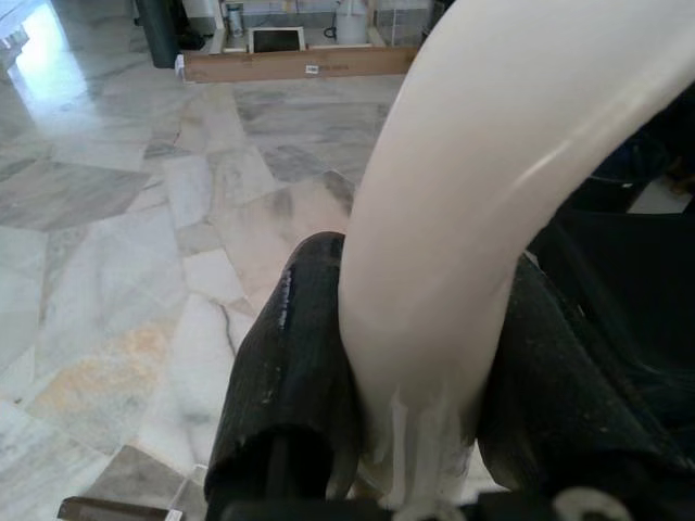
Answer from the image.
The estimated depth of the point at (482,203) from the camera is nine centimetres.
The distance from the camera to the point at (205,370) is eighty-nine centimetres.
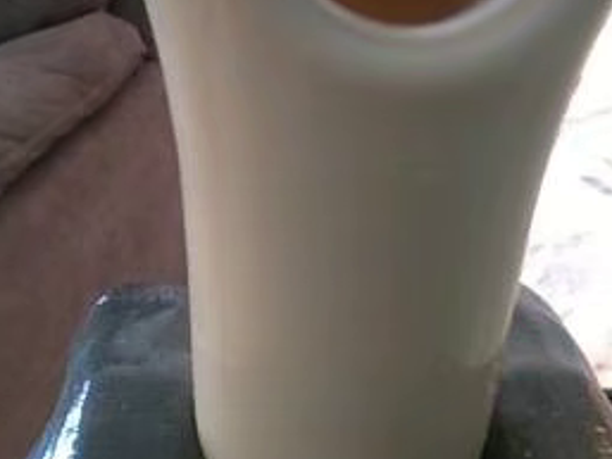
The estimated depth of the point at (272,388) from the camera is six centimetres.
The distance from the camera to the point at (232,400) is six centimetres.
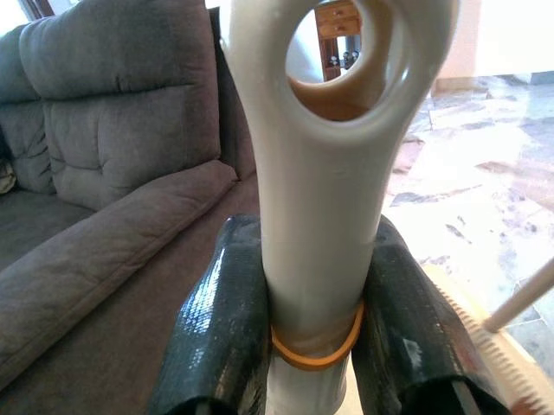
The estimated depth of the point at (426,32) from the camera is six centimetres.
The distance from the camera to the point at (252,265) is six centimetres.
